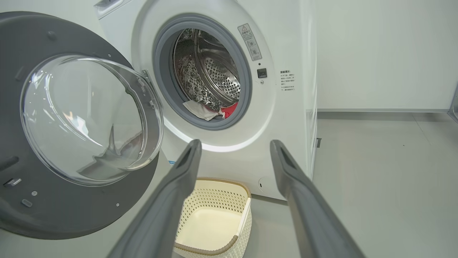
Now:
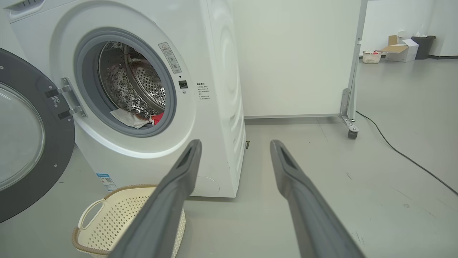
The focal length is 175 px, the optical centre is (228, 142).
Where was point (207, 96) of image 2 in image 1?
[292, 86]
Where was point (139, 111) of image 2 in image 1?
[206, 102]
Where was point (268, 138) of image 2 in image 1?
[343, 135]
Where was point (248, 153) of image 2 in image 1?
[319, 152]
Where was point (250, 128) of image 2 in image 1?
[322, 123]
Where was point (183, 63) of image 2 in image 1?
[266, 47]
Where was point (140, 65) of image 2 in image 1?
[208, 55]
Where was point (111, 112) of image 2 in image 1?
[183, 104]
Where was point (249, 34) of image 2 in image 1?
[331, 9]
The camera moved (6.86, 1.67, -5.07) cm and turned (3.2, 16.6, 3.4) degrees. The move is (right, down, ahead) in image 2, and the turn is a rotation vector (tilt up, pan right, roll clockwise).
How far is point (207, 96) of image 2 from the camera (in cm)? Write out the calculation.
In image 1: (292, 86)
Lens distortion: small
Corrected for the turn = (292, 86) rotated by (-3.2, -16.6, -3.4) degrees = (235, 97)
Parallax in x = 235 - 207 = 28 px
Pixels from centre = 235 - 228 = 7 px
Depth = (focal length * move right - pixels from centre * move ahead) / parallax = (175 * 6.86 - 7 * (-5.07)) / 28 = (1200.5 - (-35.49)) / 28 = 1235.99 / 28 = 44.1 cm
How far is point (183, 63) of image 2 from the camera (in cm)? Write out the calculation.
In image 1: (266, 47)
Lens distortion: small
Corrected for the turn = (266, 47) rotated by (-3.2, -16.6, -3.4) degrees = (209, 60)
Parallax in x = 209 - 183 = 26 px
Pixels from centre = 209 - 228 = -19 px
Depth = (focal length * move right - pixels from centre * move ahead) / parallax = (175 * 6.86 - (-19) * (-5.07)) / 26 = (1200.5 - 96.33) / 26 = 1104.17 / 26 = 42.5 cm
